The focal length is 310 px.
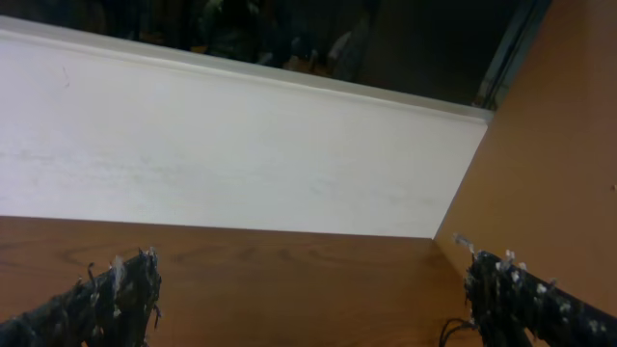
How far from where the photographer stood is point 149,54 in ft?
1.800

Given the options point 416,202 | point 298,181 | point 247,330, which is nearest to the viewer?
point 247,330

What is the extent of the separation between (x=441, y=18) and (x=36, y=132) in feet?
2.736

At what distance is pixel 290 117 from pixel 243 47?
0.168m

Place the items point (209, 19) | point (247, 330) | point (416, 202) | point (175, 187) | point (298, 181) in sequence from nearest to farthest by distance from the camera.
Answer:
point (247, 330) → point (209, 19) → point (175, 187) → point (298, 181) → point (416, 202)

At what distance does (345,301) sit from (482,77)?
61.2 centimetres

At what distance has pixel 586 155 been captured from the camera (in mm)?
553

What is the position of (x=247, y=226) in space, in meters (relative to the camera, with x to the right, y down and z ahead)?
(-0.141, 0.133, 0.758)

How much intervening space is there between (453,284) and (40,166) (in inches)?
36.71

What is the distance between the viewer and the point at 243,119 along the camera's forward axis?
63.1cm

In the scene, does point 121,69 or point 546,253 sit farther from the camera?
point 546,253

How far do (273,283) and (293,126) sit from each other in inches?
12.93

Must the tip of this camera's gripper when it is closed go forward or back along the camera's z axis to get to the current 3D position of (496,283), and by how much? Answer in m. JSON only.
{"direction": "back", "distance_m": 0.018}

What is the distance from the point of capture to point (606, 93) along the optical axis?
530 mm

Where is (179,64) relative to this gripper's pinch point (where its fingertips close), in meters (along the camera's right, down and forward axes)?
(-0.225, -0.229, 0.464)

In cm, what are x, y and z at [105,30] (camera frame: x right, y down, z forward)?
(-36.7, -26.0, 56.8)

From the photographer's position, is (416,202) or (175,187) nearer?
(175,187)

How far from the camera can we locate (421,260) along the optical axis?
82.0 cm

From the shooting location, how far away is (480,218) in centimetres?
76.1

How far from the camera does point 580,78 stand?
0.569 m

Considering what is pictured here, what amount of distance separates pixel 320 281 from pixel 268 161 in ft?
0.934

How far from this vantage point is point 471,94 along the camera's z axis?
0.766 meters

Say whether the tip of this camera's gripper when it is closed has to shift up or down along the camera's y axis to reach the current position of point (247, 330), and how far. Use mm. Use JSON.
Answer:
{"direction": "down", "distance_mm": 239}

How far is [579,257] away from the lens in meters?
0.552

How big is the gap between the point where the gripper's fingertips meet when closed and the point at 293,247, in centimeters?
67.7

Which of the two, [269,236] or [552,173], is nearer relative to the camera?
[552,173]

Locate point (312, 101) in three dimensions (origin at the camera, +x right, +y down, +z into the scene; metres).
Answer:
(0.015, -0.145, 0.644)
